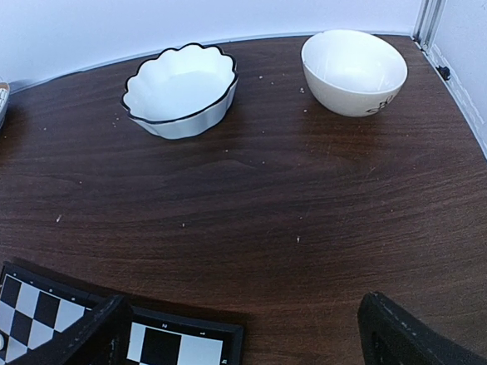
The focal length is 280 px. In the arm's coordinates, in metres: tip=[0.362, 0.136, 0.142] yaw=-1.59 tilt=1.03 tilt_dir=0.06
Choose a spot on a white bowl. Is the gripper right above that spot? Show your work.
White bowl: at (356, 72)
Going straight down, the gripper lands at: (267, 326)
Error right in the image ≈ 0.125 m
Error up in the image ≈ 0.261 m
Image right, in the arm's axes = (cos(yaw), sin(yaw)) = (cos(-1.59), sin(-1.59)) = (-0.019, -1.000)
Image up, in the arm's axes = (-sin(yaw), cos(yaw)) = (1.000, -0.019)
Move = error right × image right + error up × image up = 0.125 × (-0.019, -1.000) + 0.261 × (1.000, -0.019) = (0.259, -0.130) m
New position = tip + move = (0.362, 0.136) + (0.259, -0.130) = (0.621, 0.006) m
Distance to move = √(0.259² + (-0.130)²) = 0.290 m
Lined up (within 0.02 m)? 0.290 ≥ 0.02, so no
